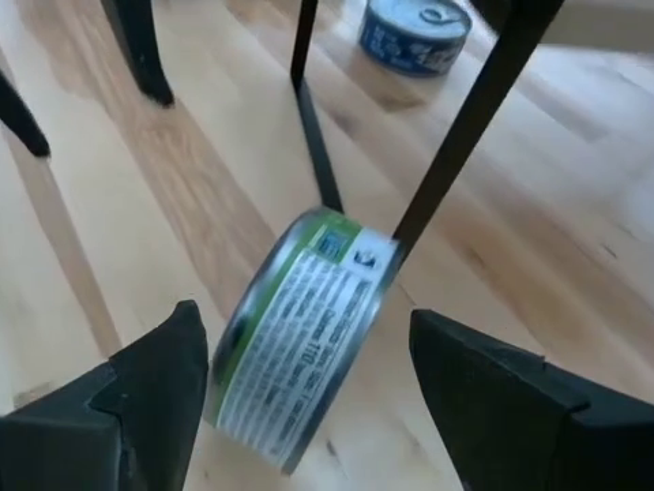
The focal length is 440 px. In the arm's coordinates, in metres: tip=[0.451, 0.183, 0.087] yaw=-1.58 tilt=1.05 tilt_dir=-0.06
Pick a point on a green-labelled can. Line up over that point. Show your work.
Green-labelled can: pixel (301, 328)
Going straight down, the gripper lands at: (316, 326)
Offset right in the image ≈ -0.003 m
Offset up in the image ≈ 0.000 m
Image right, in the arm's axes = (cos(yaw), sin(yaw)) = (cos(-1.58), sin(-1.58)) = (-0.009, -1.000)
Image up, in the arm's axes = (-sin(yaw), cos(yaw)) = (1.000, -0.009)
Move = offset right · image right + offset up · image up = -0.003 · (-0.009, -1.000) + 0.000 · (1.000, -0.009) = (0.000, 0.003) m
Goal = tip + move = (0.451, 0.183) + (0.000, 0.003) = (0.451, 0.186) m
Length of the move = √(0.000² + 0.003²) = 0.003 m
Lined up before the move (within 0.02 m)? 0.003 < 0.02, so yes
